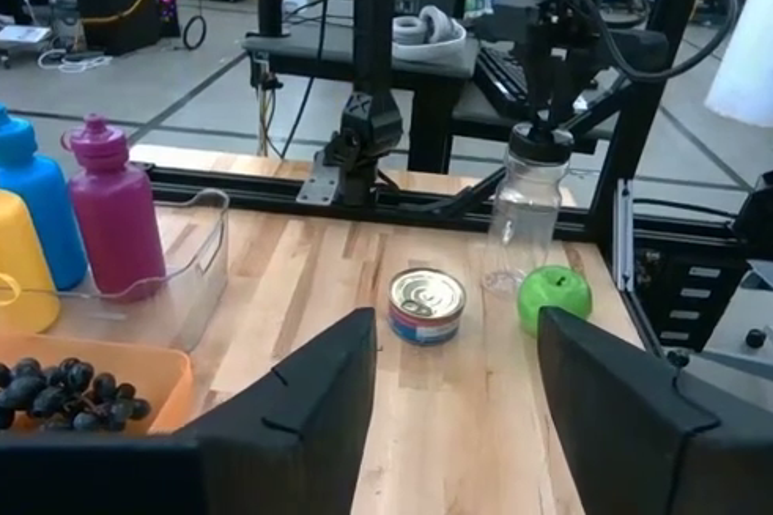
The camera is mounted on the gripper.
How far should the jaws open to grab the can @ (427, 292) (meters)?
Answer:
roughly 0.078 m
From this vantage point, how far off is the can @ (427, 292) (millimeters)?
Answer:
roughly 558 mm
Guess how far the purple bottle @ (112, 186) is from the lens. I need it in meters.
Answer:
roughly 0.495 m
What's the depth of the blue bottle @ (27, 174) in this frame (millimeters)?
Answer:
roughly 489 mm
